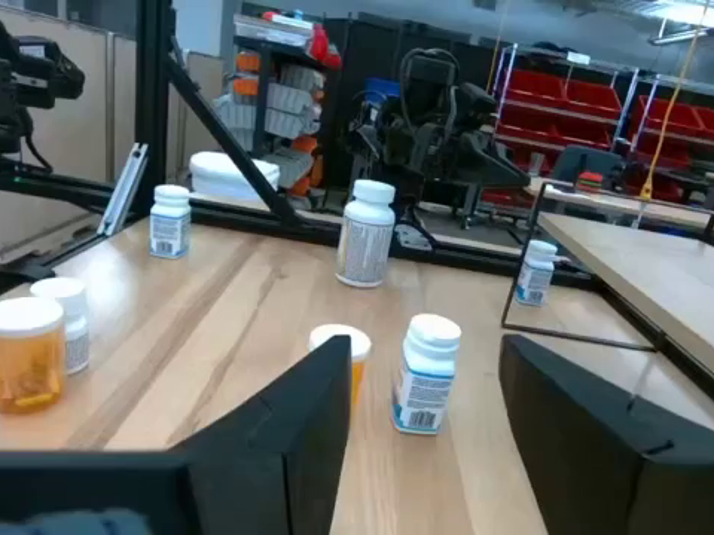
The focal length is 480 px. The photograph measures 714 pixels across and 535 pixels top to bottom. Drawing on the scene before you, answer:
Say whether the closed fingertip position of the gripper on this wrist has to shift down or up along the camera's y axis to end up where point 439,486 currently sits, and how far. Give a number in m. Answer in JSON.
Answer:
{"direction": "down", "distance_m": 0.128}

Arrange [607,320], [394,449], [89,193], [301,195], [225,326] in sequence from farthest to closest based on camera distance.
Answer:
1. [301,195]
2. [89,193]
3. [607,320]
4. [225,326]
5. [394,449]

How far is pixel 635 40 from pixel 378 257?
4695 millimetres

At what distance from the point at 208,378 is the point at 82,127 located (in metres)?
2.587

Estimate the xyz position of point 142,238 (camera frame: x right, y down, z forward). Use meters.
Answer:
(-0.287, -0.039, 0.654)

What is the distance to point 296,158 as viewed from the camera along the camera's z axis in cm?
301.3

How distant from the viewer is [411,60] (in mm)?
609

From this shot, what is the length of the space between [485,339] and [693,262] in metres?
0.216

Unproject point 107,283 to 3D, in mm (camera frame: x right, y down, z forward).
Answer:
(-263, 17, 518)

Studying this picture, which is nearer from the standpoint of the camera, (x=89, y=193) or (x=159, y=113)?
(x=159, y=113)

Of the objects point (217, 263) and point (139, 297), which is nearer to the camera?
point (139, 297)

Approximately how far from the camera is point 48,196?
0.751m

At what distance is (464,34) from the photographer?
3.845 metres

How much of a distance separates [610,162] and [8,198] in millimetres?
3235

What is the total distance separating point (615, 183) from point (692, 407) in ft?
8.719

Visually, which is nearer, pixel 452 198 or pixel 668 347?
pixel 668 347

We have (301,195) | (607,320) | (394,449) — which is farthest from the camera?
(301,195)

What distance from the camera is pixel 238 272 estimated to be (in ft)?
1.966

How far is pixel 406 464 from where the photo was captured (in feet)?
1.094

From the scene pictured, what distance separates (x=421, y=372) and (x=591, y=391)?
27.8 centimetres

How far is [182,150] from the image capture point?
3.622 m

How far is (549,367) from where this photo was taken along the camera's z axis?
83 mm

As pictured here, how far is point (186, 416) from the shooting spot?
34.4 centimetres

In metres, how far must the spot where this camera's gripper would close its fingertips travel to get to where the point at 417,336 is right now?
0.244

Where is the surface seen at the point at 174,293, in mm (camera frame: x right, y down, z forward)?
(-194, 28, 520)

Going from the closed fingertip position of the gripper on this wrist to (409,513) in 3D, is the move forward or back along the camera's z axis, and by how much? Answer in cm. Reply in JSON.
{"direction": "forward", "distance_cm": 18.6}

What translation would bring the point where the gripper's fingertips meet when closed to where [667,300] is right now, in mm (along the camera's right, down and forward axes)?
(188, 3, 196)
